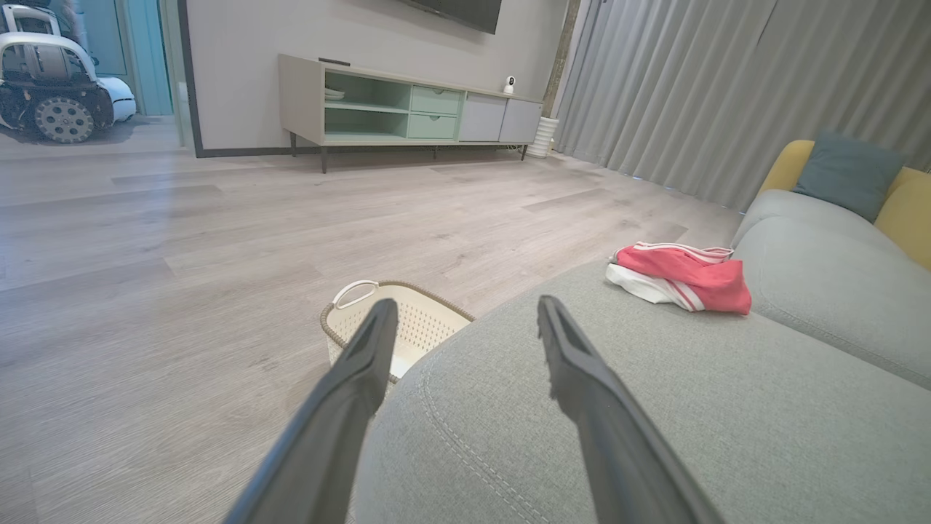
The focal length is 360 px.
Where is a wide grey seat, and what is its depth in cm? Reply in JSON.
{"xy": [793, 426], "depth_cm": 28.7}
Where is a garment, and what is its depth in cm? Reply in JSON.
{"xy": [677, 274], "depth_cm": 43.7}
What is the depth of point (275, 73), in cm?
177.6
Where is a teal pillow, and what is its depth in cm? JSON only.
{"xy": [852, 168], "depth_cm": 197.5}
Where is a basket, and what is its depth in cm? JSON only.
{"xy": [431, 319], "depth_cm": 76.9}
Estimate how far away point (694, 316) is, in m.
0.432
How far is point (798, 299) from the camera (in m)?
0.626
